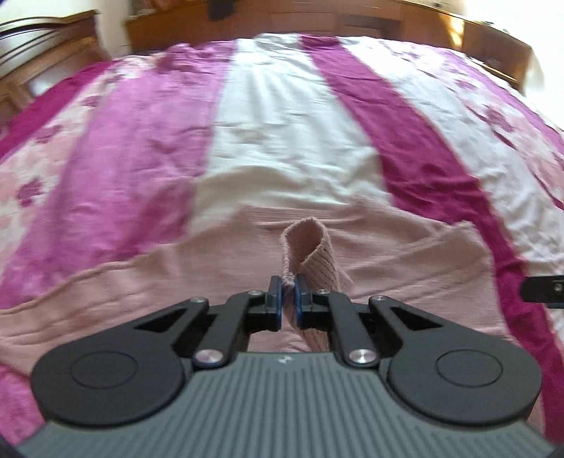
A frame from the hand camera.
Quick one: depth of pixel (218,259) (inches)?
12.0
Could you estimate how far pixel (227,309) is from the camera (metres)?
0.088
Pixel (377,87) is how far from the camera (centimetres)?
60.3
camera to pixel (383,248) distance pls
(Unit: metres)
0.303
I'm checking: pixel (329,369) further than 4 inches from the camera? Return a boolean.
False
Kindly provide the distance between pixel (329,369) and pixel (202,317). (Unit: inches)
1.9
